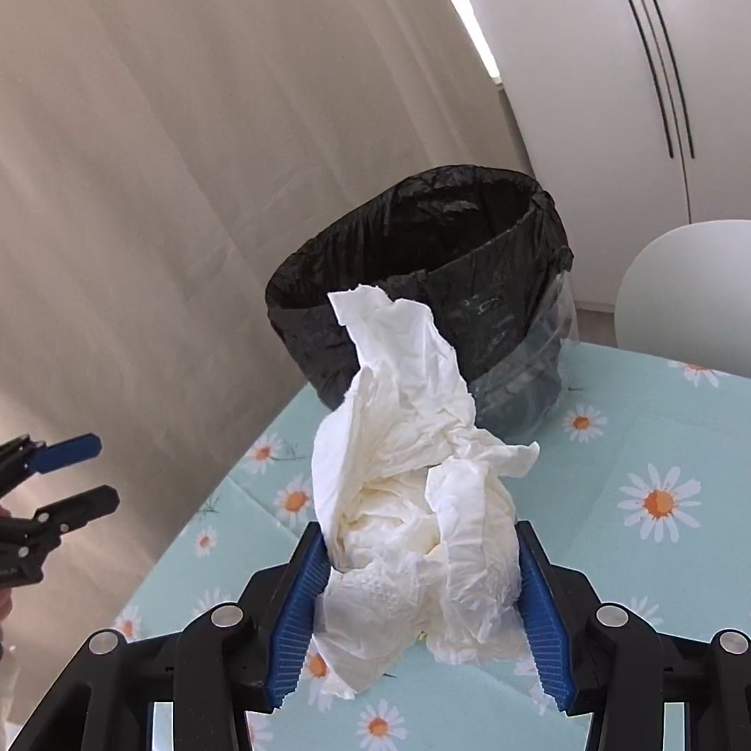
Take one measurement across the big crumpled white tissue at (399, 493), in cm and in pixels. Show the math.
Real size ≈ 5.1 cm
Endpoints: (312, 488), (512, 500)
Size in pixels = √((512 − 312)² + (500 − 488)²) = 200 px
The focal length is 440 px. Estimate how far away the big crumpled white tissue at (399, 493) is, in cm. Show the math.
Depth = focal length × real size / size in pixels = 440 × 5.1 / 200 = 11.2 cm
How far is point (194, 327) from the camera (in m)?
0.628
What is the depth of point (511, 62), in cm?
92.7
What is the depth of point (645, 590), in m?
0.245
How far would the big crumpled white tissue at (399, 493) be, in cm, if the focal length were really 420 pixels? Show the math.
Depth = focal length × real size / size in pixels = 420 × 5.1 / 200 = 10.7 cm
